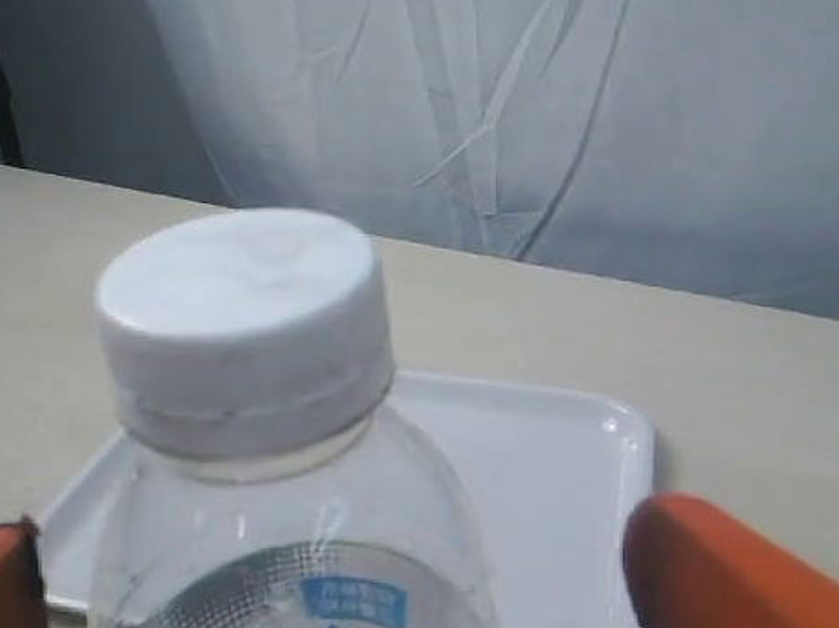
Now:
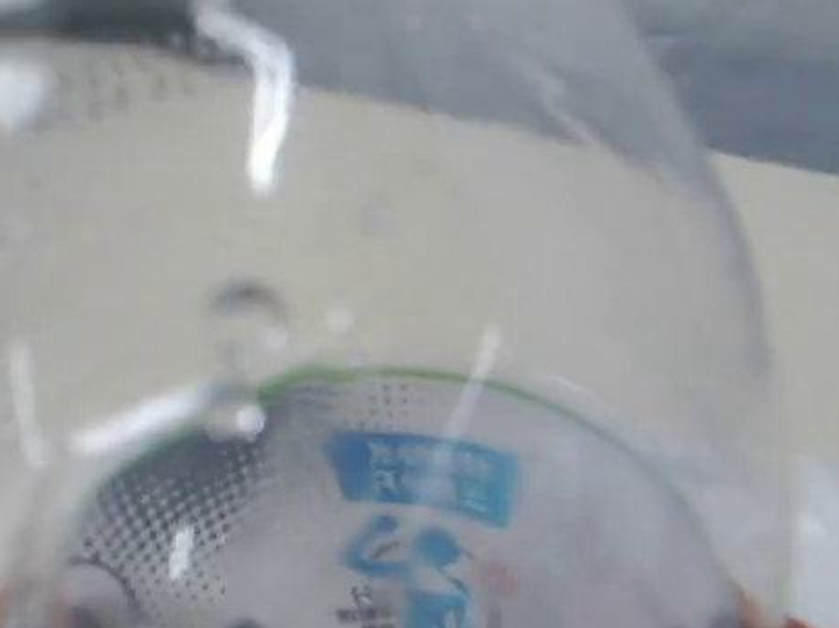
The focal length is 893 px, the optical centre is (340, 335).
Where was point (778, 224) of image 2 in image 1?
[567, 301]
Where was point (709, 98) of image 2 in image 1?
[542, 255]
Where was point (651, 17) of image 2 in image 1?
[501, 196]
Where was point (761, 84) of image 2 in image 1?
[574, 243]
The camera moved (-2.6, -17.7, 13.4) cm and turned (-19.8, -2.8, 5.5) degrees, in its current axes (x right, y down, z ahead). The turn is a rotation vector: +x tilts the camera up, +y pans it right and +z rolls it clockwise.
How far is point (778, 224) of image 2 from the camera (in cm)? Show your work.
Same point in image 1: (567, 301)
Lens distortion: small
With the camera's turn undone = (567, 301) rotated by (19.8, 2.8, -5.5) degrees = (615, -55)
Shift in y = -55 − 224 = -279 px
Pixels from centre = -55 − 335 = -390 px
Depth = (focal length × move down − pixels from centre × move ahead) ÷ shift = (893 × (-17.7) − (-390) × 13.4) ÷ (-279) = (-15806.1 − (-5226)) ÷ (-279) = -10580.1 ÷ (-279) = 37.9 cm
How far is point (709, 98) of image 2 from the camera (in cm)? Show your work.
Same point in image 1: (542, 255)
Lens distortion: small
With the camera's turn undone = (542, 255) rotated by (19.8, 2.8, -5.5) degrees = (587, -108)
Shift in y = -108 − 98 = -206 px
Pixels from centre = -108 − 335 = -443 px
Depth = (focal length × move down − pixels from centre × move ahead) ÷ shift = (893 × (-17.7) − (-443) × 13.4) ÷ (-206) = (-15806.1 − (-5936.2)) ÷ (-206) = -9869.9 ÷ (-206) = 47.9 cm
